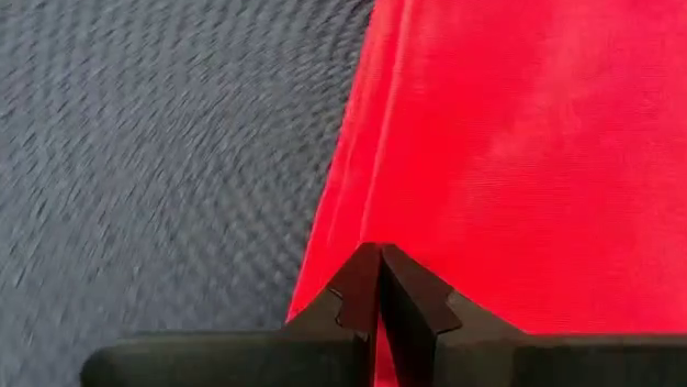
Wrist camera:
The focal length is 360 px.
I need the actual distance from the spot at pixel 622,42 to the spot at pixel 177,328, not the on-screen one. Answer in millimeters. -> 168 millimeters
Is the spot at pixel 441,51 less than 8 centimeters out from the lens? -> no
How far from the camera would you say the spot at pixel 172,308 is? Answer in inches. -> 4.1 inches
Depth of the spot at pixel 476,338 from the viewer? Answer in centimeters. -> 5.5 centimeters
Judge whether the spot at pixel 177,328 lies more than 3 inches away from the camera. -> yes
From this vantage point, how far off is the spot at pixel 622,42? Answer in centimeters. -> 11.6 centimeters
